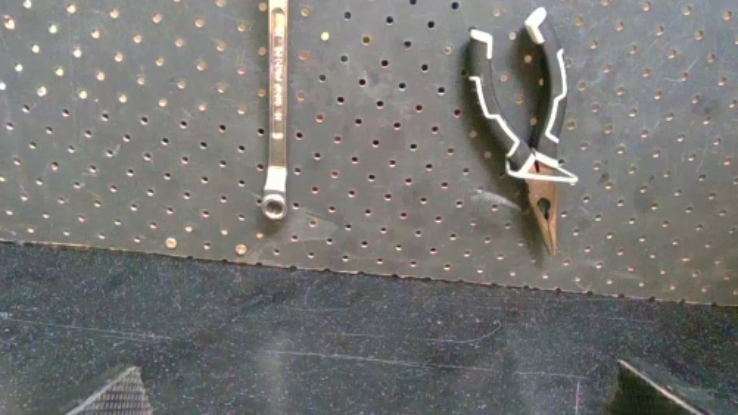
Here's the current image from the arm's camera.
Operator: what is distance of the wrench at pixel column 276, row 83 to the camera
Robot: Depth: 29.8 centimetres.
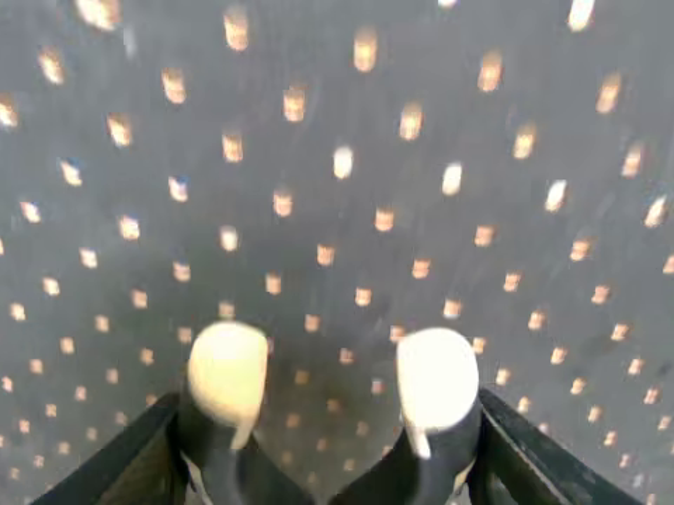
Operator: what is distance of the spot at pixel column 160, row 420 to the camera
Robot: Depth: 8.7 centimetres.
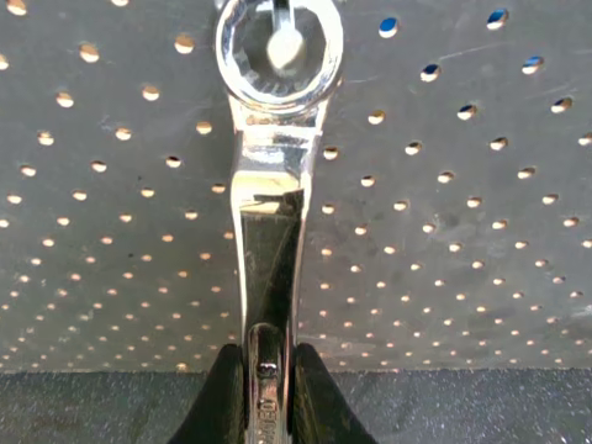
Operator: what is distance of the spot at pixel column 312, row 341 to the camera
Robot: Depth: 23.1 centimetres.
